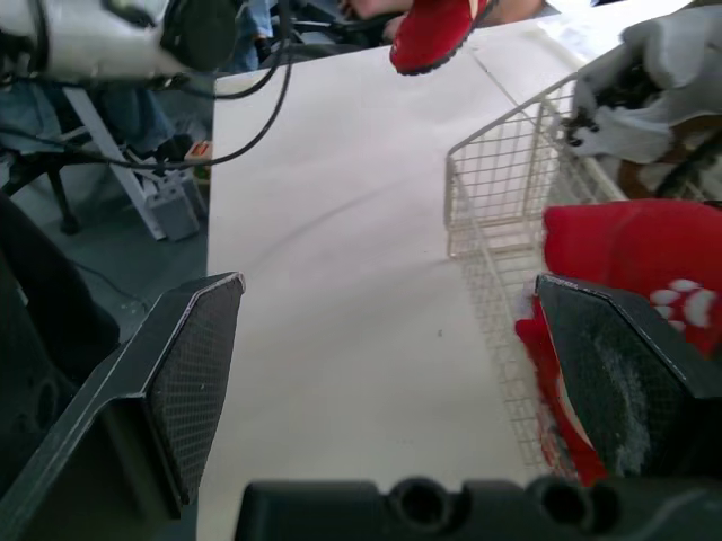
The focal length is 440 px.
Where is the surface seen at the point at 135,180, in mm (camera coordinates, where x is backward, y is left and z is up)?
(-1299, 667, 263)

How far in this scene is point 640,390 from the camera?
0.216ft

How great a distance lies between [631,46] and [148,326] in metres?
0.248

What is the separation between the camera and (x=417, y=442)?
289 millimetres

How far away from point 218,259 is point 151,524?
37.8 centimetres

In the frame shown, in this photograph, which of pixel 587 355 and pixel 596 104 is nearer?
pixel 587 355

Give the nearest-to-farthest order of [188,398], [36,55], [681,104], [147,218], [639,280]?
[188,398] → [639,280] → [681,104] → [36,55] → [147,218]

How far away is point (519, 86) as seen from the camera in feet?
1.828

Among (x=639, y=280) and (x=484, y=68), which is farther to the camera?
(x=484, y=68)

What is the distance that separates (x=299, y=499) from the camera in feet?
0.151

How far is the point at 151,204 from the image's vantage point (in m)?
1.293

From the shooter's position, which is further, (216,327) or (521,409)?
(521,409)

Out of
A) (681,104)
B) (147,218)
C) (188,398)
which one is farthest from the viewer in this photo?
(147,218)

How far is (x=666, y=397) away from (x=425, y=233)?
1.168ft

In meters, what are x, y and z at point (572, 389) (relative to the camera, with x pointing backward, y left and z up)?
(-0.086, -0.041, -0.023)

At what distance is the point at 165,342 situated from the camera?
0.215ft

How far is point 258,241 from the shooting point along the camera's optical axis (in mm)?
434

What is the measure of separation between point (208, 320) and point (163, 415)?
0.068 feet

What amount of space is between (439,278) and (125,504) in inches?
13.07

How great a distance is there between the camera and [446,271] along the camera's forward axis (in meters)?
0.381

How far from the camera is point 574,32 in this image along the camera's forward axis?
2.074 ft

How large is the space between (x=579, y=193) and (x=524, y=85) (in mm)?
359

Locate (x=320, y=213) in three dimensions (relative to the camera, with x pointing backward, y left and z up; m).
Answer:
(-0.449, 0.042, 0.057)
